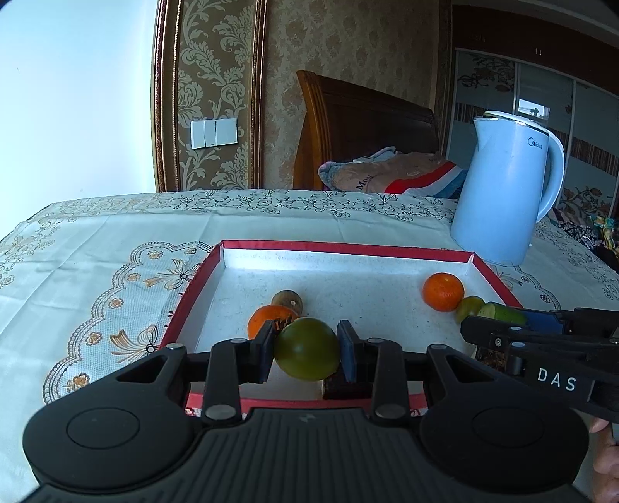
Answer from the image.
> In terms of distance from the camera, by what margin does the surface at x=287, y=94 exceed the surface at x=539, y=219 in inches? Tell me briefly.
By about 26.6in.
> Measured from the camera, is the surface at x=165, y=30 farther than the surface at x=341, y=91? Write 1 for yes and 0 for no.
0
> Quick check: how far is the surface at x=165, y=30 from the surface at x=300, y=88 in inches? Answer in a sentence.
They're about 26.5in apart.
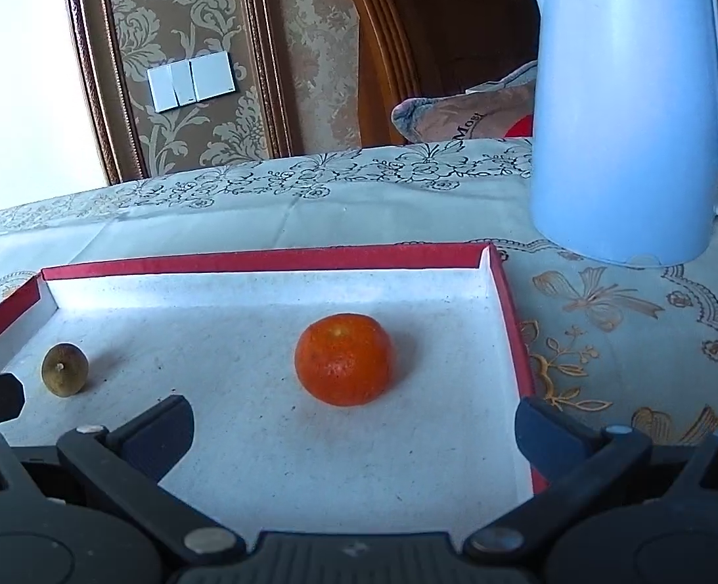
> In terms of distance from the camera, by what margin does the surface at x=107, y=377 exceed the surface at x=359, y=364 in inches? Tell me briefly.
By about 2.0in.
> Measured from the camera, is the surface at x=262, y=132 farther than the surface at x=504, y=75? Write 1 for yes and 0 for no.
0
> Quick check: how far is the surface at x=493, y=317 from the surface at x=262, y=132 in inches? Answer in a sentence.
They're about 35.3in apart.
